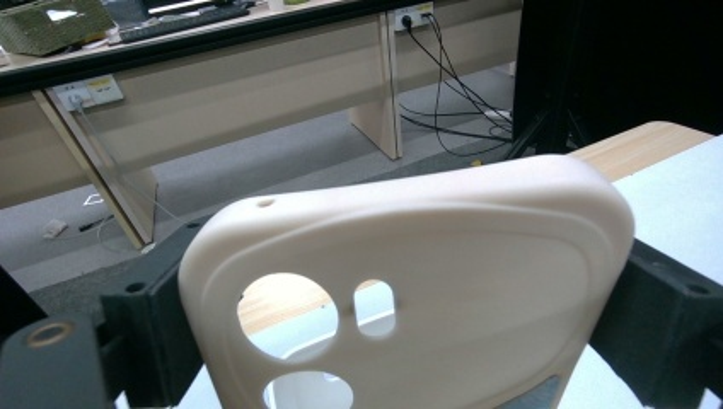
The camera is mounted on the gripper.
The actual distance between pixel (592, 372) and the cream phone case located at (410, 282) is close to 28.1 cm.
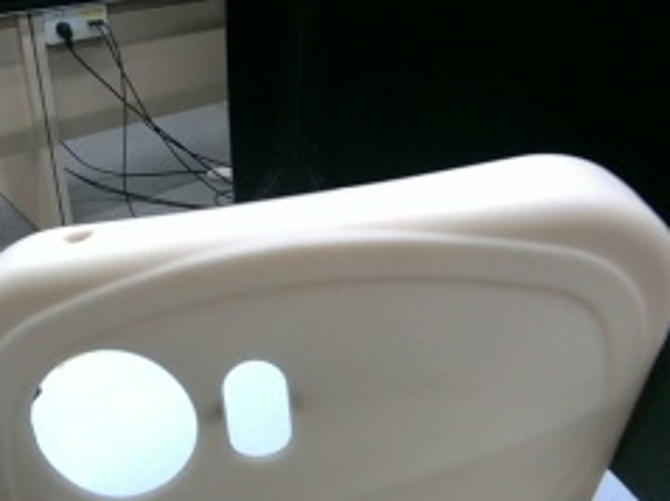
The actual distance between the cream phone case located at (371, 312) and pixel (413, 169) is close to 131.8 cm.
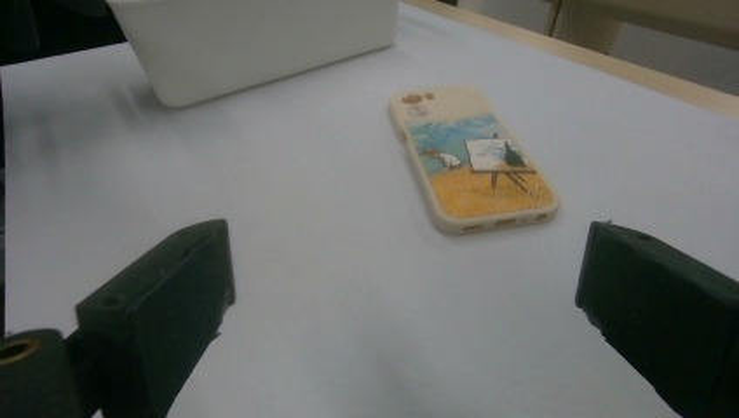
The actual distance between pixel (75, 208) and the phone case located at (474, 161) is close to 27.6 cm.
